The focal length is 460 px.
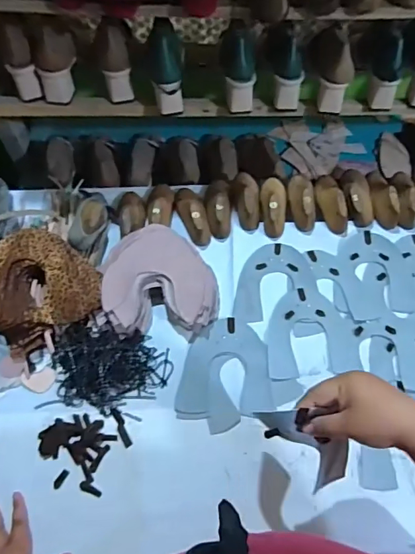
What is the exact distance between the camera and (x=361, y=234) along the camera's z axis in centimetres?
87.3

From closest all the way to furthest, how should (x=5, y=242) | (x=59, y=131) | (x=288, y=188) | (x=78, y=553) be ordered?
(x=78, y=553) → (x=5, y=242) → (x=288, y=188) → (x=59, y=131)

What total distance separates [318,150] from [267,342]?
0.659m

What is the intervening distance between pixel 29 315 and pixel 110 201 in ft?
0.969

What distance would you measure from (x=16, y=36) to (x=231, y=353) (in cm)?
68.7

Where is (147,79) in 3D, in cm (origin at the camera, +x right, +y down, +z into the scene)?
(-11.2, -37.7, 92.4)

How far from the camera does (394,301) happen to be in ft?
2.622

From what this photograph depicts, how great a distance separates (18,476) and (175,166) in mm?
709

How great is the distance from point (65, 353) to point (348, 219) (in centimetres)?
57.0

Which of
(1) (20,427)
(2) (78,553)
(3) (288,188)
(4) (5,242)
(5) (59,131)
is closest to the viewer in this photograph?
(2) (78,553)

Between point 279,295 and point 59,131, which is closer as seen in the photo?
point 279,295

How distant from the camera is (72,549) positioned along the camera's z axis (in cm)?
61.4

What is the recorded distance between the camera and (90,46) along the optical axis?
1007 millimetres

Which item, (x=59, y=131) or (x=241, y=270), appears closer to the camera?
(x=241, y=270)

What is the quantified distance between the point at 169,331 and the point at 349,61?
23.04 inches

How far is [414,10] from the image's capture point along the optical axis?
0.753 m

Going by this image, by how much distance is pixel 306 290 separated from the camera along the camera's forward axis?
81.7 centimetres

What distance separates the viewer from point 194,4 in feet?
2.485

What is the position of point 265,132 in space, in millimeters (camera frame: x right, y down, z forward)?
(159, -381, 1242)

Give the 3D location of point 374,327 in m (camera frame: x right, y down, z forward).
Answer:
(0.292, 0.090, 0.773)

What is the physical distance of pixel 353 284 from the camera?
822mm

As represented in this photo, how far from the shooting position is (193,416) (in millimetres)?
708

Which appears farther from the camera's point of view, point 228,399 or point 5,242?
point 5,242
